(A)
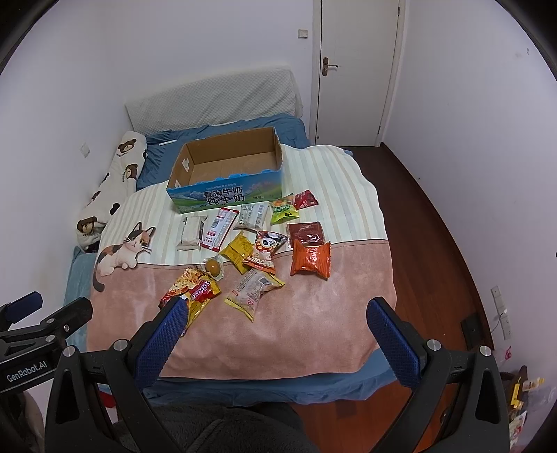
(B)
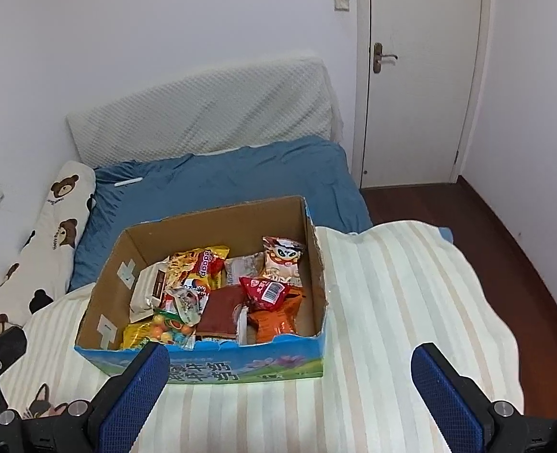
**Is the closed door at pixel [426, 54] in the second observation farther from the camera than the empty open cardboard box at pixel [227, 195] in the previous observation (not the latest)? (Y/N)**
Y

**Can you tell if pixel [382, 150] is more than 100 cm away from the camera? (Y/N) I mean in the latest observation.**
Y

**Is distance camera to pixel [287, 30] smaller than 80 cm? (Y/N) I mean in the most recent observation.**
N

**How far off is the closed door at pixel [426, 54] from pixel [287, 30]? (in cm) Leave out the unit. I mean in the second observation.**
81.8

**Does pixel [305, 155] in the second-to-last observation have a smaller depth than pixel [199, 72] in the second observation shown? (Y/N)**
Y

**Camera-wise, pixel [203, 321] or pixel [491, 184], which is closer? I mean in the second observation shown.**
pixel [203, 321]

